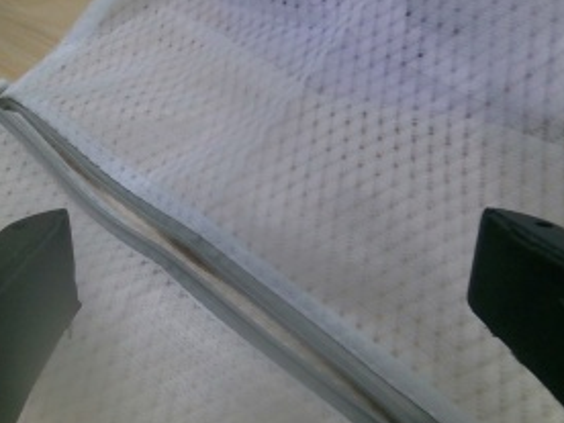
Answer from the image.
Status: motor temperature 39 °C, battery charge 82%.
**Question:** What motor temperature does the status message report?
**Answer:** 39 °C

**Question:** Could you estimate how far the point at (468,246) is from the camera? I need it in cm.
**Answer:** 15.4 cm

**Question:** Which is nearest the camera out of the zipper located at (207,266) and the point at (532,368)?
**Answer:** the point at (532,368)

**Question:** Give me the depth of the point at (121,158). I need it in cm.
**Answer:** 19.0 cm

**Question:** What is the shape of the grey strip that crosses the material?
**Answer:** It is long and narrow.

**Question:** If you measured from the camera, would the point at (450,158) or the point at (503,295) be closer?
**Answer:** the point at (503,295)

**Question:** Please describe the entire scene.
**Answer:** A pale, translucent-looking material with a regular dotted texture fills most of the view, and a grey zipper crosses it diagonally from the upper left to the bottom. Dark gripper fingers are visible at the left and right edges. A tan surface appears in the upper left corner, and the upper right part of the material has a purplish tint.

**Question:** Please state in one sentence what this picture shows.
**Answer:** The picture shows a close view of a whitish, mesh-patterned fabric item with a grey zipper running diagonally across it, between two dark gripper fingers.

